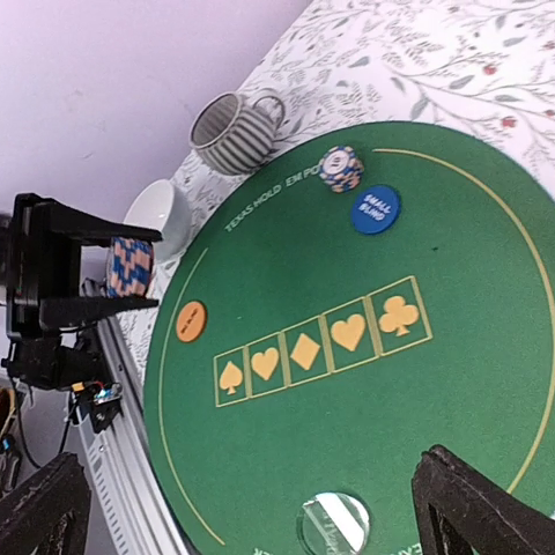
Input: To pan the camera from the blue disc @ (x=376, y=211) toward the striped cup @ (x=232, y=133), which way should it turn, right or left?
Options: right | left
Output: left
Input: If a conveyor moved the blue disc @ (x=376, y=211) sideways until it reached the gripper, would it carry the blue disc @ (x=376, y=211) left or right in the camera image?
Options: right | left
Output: left
